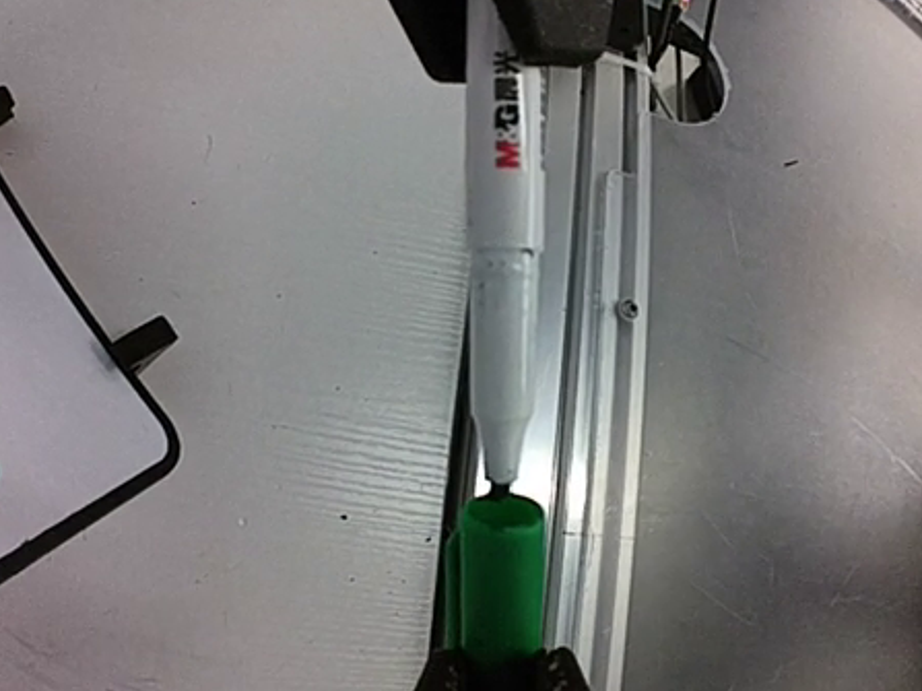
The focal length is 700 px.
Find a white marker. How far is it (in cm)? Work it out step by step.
Location: (506, 91)
Endpoints: (505, 34), (505, 483)
Size in the image = 483 - 34 = 449 px
Real size: about 5.7 cm
Distance = focal length * real size / size in the image = 700 * 5.7 / 449 = 8.9 cm
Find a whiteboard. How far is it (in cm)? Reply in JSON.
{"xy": [11, 432], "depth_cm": 19.9}
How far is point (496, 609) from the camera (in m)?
0.09
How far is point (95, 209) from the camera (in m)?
0.30
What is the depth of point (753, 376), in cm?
40.7
